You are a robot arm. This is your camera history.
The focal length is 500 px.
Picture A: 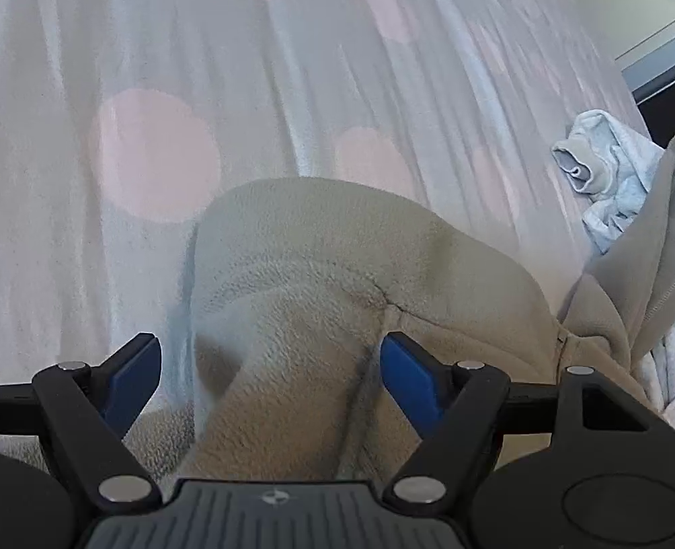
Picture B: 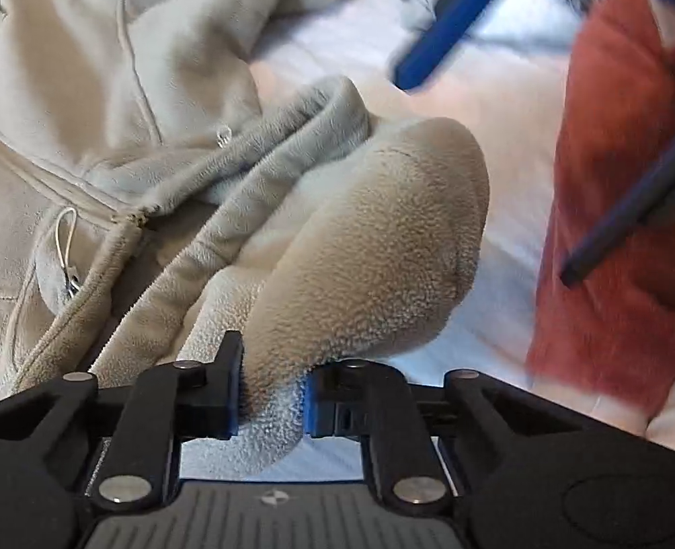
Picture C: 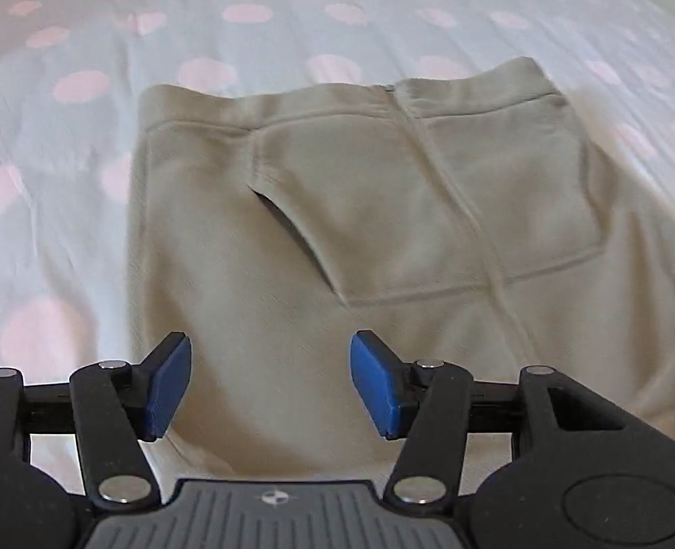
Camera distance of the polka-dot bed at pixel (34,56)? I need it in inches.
About 21.1 inches.
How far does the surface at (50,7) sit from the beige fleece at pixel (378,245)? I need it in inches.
About 27.1 inches.
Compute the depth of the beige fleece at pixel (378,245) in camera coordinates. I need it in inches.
About 15.0 inches.
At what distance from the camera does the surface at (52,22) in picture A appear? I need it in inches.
About 7.6 inches.
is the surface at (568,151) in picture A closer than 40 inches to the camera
Yep.
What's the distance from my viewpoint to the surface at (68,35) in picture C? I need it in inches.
About 22.7 inches.
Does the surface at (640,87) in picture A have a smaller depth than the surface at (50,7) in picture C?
Nope.
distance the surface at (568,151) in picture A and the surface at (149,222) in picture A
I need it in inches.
About 18.6 inches.
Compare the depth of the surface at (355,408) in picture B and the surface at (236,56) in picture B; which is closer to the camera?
The surface at (355,408) in picture B.
